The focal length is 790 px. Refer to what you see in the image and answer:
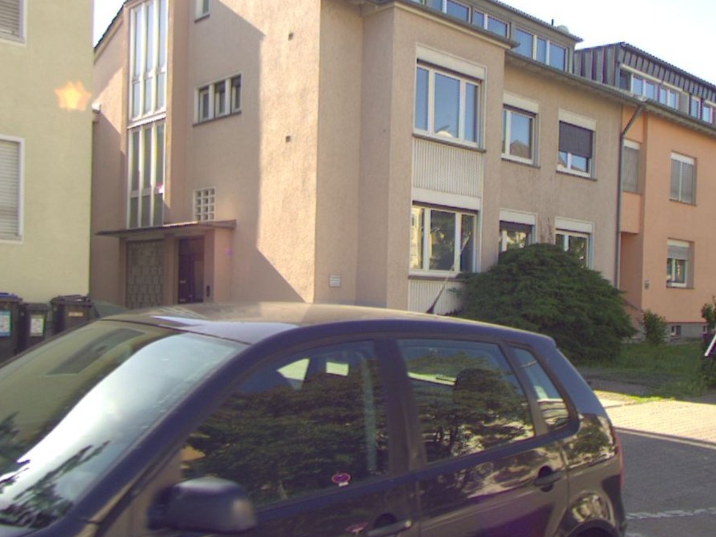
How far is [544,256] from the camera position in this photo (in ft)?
64.0

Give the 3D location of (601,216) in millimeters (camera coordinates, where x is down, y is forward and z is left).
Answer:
(-1524, 25758, -7582)

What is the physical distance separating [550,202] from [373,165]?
25.6 ft

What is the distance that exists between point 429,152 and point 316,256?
11.8ft

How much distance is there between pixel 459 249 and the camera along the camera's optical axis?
1949 cm

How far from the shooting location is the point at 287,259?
59.2ft

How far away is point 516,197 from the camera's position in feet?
74.0

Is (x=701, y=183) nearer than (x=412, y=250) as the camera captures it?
No

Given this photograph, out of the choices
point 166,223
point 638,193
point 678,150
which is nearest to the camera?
point 166,223

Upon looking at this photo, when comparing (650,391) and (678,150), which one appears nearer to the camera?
(650,391)

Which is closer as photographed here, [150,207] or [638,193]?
[150,207]

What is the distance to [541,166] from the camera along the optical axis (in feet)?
76.7

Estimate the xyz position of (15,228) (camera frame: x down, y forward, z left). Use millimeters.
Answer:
(-636, 12857, 5709)

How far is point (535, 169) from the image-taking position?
23.2 m

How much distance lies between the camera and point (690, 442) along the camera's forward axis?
8.77m

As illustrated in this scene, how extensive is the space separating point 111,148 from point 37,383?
76.0 ft

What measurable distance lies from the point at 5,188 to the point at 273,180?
22.8 feet

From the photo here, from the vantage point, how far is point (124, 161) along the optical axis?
2282cm

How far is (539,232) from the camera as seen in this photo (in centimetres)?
2338

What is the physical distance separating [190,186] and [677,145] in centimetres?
1776

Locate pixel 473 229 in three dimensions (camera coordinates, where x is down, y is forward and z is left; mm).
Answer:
(-921, 20404, -2877)

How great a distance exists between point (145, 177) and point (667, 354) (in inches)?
576

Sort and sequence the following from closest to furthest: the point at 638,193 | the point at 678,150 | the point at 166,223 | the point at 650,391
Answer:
the point at 650,391, the point at 166,223, the point at 638,193, the point at 678,150
